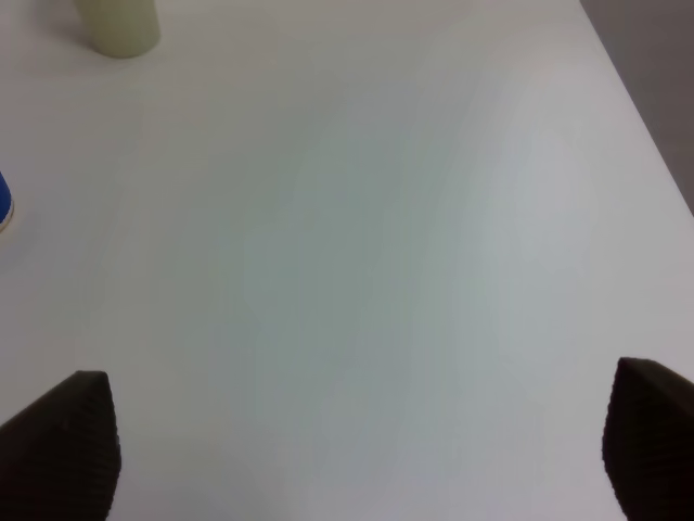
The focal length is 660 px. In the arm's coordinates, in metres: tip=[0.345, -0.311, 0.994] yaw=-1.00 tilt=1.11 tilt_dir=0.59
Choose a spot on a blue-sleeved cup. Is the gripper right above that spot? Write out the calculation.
Blue-sleeved cup: at (3, 201)
Where the gripper would land: below the picture
Gap right in the picture ≈ -0.203 m
Gap up in the picture ≈ 0.232 m
Picture right, in the arm's axes = (cos(yaw), sin(yaw)) = (cos(-1.00), sin(-1.00)) = (0.540, -0.841)
Picture up, in the arm's axes = (-sin(yaw), cos(yaw)) = (0.841, 0.540)
Move = gap right * picture right + gap up * picture up = -0.203 * (0.540, -0.841) + 0.232 * (0.841, 0.540) = (0.085, 0.296) m
Goal = tip + move = (0.345, -0.311) + (0.085, 0.296) = (0.430, -0.015) m
Distance to move = sqrt(0.085^2 + 0.296^2) = 0.308 m
Lined up (within 0.02 m)? 0.308 >= 0.02, so no
